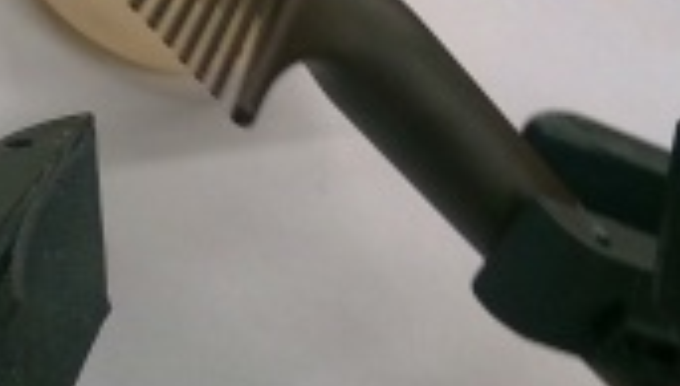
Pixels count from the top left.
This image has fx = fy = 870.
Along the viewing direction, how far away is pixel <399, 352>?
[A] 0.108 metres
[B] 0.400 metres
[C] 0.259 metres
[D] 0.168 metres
C
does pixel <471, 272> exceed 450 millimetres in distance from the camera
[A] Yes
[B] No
B
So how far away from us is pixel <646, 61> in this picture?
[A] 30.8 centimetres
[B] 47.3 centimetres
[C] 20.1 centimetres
B
